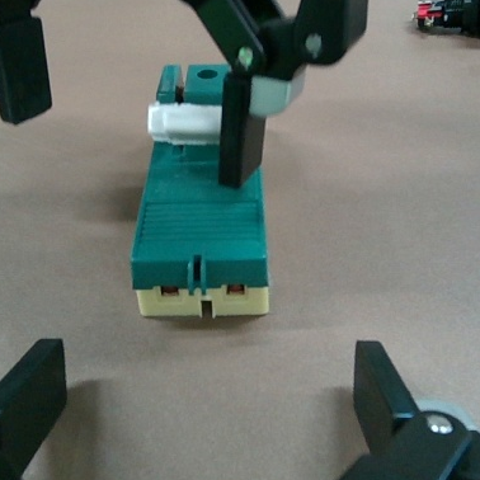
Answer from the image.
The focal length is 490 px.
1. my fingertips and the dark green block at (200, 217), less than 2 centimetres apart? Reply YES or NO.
NO
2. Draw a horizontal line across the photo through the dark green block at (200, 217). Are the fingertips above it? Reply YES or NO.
NO
